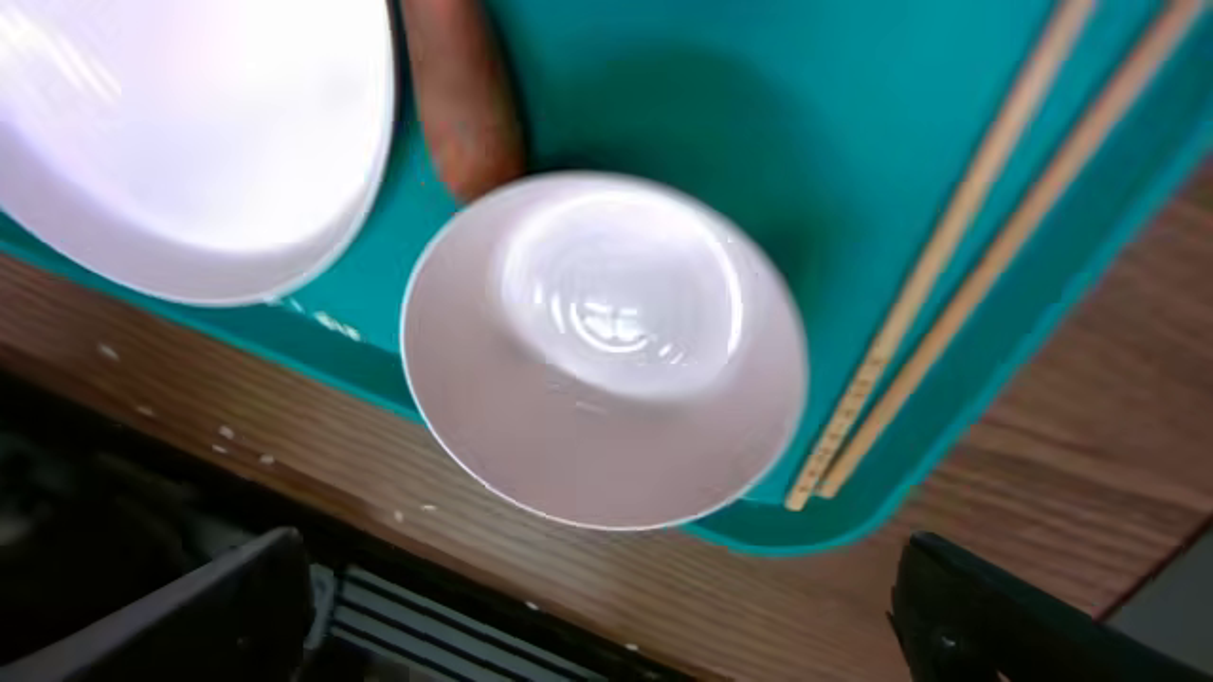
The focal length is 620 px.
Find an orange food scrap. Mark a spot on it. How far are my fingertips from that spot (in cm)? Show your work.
Where the fingertips would meet: at (599, 564), depth ≈ 9.5 cm
Orange food scrap: at (459, 103), depth ≈ 17.1 cm
Ahead = object depth - fingertip depth = 17.1 - 9.5 = 7.6 cm
Right of the fingertips ≈ -3.9 cm
Down from the fingertips ≈ -10.0 cm
Straight-line distance = √(ahead² + right² + down²) = √(7.6² + (-3.9)² + (-10.0)²) = 13.2 cm
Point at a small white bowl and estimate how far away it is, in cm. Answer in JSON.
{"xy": [607, 351], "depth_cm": 21.5}
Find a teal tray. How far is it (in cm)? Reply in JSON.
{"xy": [759, 114], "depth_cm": 18.4}
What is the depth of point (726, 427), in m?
0.200
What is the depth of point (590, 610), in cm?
30.1
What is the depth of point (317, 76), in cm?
19.6
